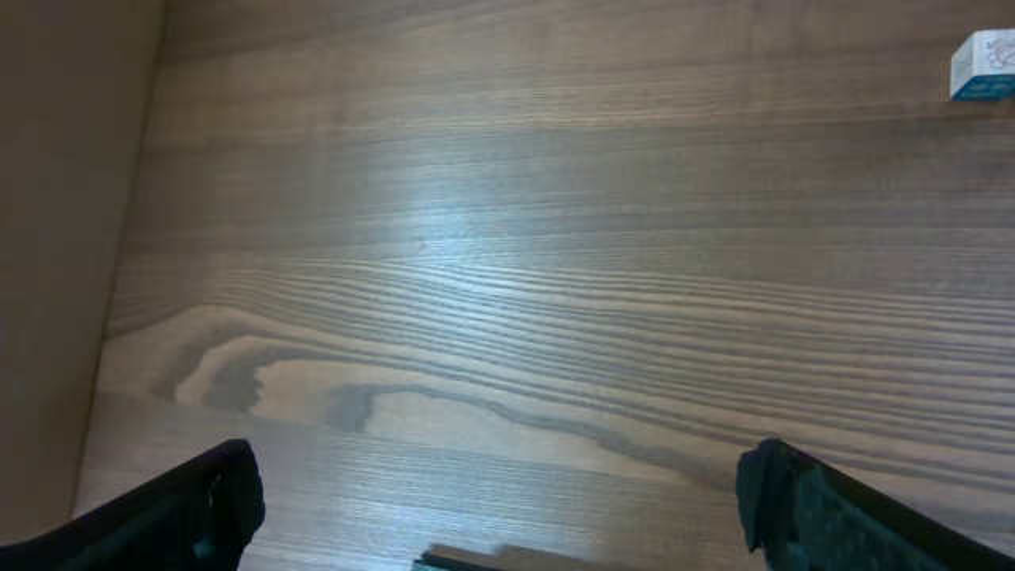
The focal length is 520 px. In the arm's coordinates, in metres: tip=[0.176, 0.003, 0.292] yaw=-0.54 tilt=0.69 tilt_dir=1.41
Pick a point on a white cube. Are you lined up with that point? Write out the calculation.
White cube: pixel (985, 56)
Going straight down, the gripper lands at: (627, 402)
Gap right in the image: about 0.231 m
Gap up in the image: about 0.219 m
Image right, in the arm's axes = (cos(yaw), sin(yaw)) = (cos(-0.54), sin(-0.54)) = (0.858, -0.514)
Image up, in the arm's axes = (-sin(yaw), cos(yaw)) = (0.514, 0.858)
Move = gap right * image right + gap up * image up = 0.231 * (0.858, -0.514) + 0.219 * (0.514, 0.858) = (0.311, 0.069) m
Goal = tip + move = (0.176, 0.003) + (0.311, 0.069) = (0.487, 0.072) m
Distance to move = sqrt(0.311^2 + 0.069^2) = 0.319 m
Lined up (within 0.02 m)? 0.319 >= 0.02, so no
